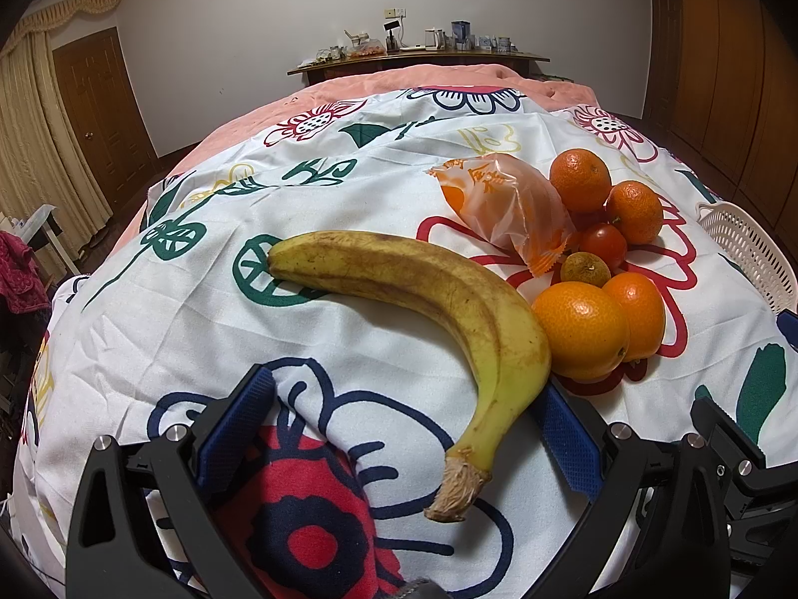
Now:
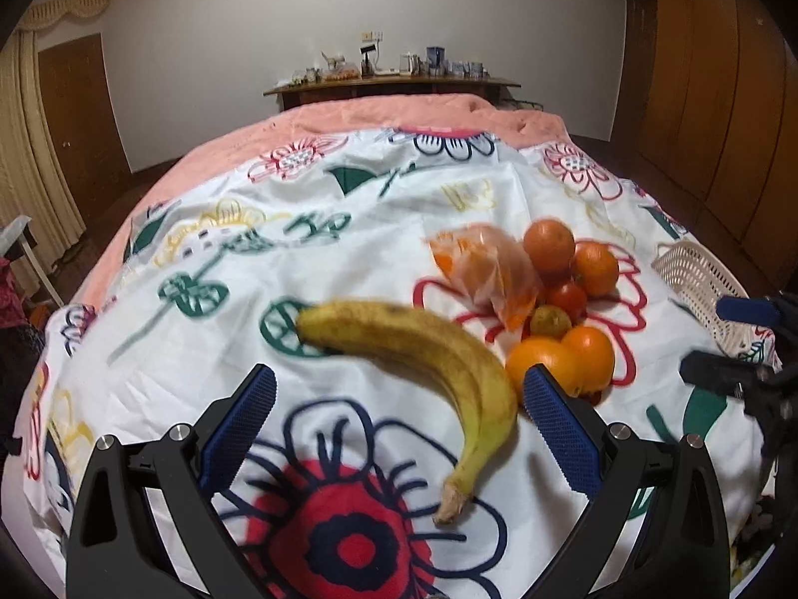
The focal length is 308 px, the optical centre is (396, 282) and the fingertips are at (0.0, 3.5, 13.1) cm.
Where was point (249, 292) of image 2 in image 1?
[228, 231]
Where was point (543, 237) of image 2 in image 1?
[573, 167]
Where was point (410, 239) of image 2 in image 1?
[421, 181]
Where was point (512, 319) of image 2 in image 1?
[538, 261]
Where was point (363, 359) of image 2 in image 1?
[346, 301]
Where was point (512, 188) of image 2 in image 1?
[538, 135]
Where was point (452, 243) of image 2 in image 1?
[462, 172]
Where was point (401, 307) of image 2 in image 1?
[397, 237]
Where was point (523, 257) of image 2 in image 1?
[549, 191]
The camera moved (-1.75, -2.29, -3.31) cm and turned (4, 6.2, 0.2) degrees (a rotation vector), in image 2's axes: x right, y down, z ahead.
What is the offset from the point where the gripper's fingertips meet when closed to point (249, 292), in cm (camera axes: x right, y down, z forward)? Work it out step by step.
Same point in image 1: (228, 231)
Lens distortion: too large to triangulate
Estimated depth ~ 16.9 cm
Right of the camera ~ -8.7 cm
Down from the camera ~ 0.6 cm
Offset = (right, down, depth) - fingertips = (-8.7, 0.6, 16.9) - (0.0, 3.5, 13.1) = (-8.7, -2.9, 3.8) cm
Would the fingertips close on that exact spot? no
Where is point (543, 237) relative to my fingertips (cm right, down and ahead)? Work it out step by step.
Same point in image 1: (573, 167)
Lens distortion: too large to triangulate
Estimated depth ~ 19.3 cm
Right of the camera ~ 10.1 cm
Down from the camera ~ -3.0 cm
Offset = (right, down, depth) - fingertips = (10.1, -3.0, 19.3) - (0.0, 3.5, 13.1) = (10.1, -6.5, 6.2) cm
Would the fingertips close on that exact spot? no
